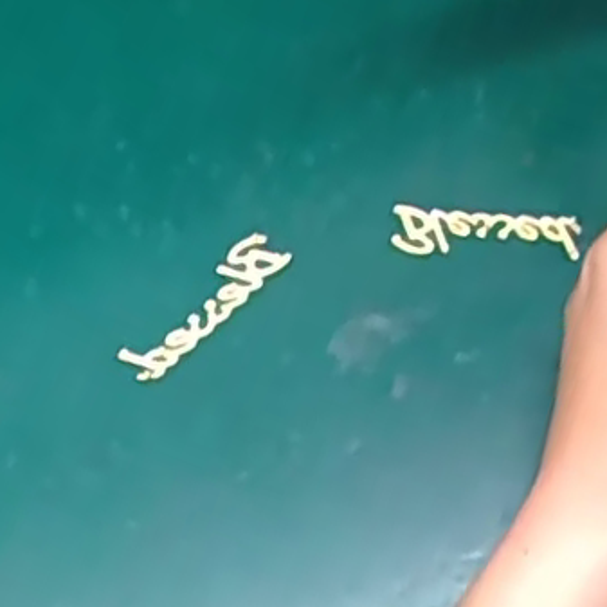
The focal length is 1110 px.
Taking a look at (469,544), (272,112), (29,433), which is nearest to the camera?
(469,544)

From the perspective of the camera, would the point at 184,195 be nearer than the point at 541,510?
No

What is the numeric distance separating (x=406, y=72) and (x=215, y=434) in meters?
0.162

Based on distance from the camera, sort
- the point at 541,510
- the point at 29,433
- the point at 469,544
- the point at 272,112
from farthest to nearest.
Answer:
the point at 272,112 > the point at 29,433 > the point at 469,544 > the point at 541,510

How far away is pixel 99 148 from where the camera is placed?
0.431 metres

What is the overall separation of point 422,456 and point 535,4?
198mm

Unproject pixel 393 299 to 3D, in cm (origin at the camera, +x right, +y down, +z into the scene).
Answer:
(3.1, -0.1, 38.6)

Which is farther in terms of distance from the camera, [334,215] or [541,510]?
[334,215]

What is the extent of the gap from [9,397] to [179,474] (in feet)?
0.213

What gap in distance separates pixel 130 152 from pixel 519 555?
227mm

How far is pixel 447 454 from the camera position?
0.362 metres

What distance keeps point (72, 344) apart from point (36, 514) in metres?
0.057

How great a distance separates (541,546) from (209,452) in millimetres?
136

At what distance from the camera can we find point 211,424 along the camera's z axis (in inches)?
14.89

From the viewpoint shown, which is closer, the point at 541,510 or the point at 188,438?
the point at 541,510

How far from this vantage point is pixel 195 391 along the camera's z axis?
381 millimetres

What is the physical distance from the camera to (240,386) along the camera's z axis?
1.247ft

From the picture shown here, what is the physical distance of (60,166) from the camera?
16.91 inches

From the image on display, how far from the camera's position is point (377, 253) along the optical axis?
0.396 metres

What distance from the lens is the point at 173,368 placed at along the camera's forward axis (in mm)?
385

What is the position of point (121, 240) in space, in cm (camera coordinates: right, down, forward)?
(-6.6, -2.3, 41.6)

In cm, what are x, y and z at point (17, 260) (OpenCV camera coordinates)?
(-10.3, -1.6, 41.3)

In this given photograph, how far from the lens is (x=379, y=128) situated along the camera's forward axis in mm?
418
